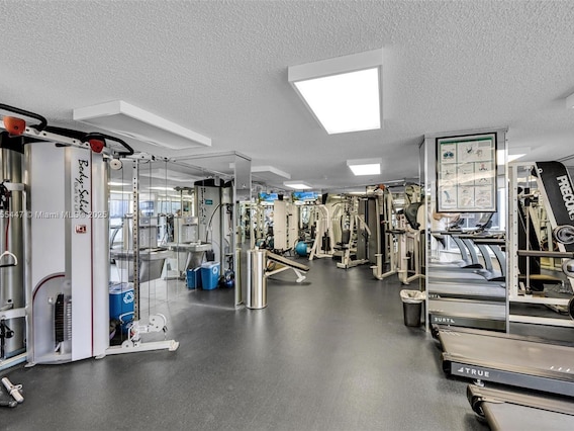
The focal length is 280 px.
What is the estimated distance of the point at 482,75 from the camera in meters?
1.98

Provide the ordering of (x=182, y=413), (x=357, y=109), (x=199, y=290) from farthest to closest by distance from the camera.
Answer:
(x=199, y=290), (x=357, y=109), (x=182, y=413)

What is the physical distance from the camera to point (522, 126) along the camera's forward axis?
3073mm

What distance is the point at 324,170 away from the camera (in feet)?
20.5

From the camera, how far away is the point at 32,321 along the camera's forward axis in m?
2.84

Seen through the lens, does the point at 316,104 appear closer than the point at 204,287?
Yes

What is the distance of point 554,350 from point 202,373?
319cm

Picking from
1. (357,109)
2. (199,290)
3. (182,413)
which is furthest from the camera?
(199,290)

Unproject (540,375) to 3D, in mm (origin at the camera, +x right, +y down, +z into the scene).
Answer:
(1935, 1221, 2051)

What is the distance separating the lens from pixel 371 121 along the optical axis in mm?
2711

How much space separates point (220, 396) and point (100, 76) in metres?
2.54

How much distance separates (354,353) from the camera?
112 inches

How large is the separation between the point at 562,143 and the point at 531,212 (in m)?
1.23

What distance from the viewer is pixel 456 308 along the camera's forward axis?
3409 millimetres

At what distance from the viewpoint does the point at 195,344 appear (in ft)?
10.4

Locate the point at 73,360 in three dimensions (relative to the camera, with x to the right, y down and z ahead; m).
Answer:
(-2.04, 1.39, 2.82)

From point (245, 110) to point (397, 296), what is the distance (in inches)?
154

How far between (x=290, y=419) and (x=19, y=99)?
3350 mm

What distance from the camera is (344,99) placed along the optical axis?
88.6 inches

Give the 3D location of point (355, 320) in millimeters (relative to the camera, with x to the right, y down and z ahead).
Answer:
(928, 1405, 3750)

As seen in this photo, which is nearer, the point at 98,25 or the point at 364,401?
the point at 98,25

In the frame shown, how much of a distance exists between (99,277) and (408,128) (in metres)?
3.70

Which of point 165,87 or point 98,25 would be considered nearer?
point 98,25
